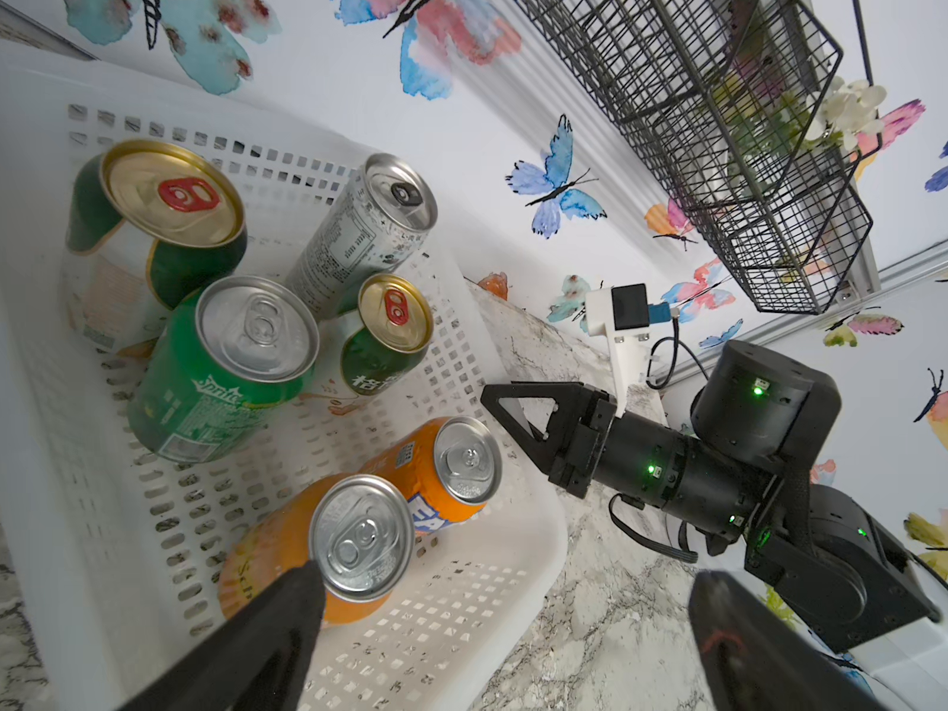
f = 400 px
Input: Would lifting the bright green can at (237, 346) straight up in the picture leave it on the right side of the image?
Output: No.
Input: Would denying that the orange can at (442, 465) is to the left of the bright green can at (237, 346) be a mistake?
Output: No.
Input: Scanning the camera image from right to left, does the silver can at (379, 220) show up later than the gripper?
Output: Yes.
Input: After a pan to centre the white basket at (122, 524) that stops halfway, on which side of centre does the white basket at (122, 524) remain, right or left?
Output: Left.
Input: Is the horizontal gap from the white basket at (122, 524) to the right edge bigger than half the image width?
Output: Yes.
